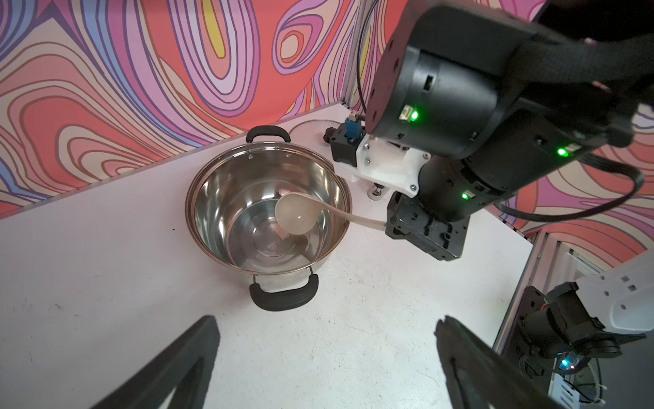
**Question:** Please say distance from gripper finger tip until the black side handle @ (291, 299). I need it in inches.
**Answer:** 7.6 inches

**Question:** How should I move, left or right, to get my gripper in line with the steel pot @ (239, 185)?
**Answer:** left

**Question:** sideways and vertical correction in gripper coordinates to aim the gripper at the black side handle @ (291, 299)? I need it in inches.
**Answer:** left by 1.7 inches, down by 5.3 inches

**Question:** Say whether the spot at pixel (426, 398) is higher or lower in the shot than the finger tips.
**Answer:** lower

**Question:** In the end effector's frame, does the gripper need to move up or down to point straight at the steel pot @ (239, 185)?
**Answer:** down

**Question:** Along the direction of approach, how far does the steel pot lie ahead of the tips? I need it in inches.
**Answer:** 13.3 inches

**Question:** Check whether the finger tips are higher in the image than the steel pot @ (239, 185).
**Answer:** no

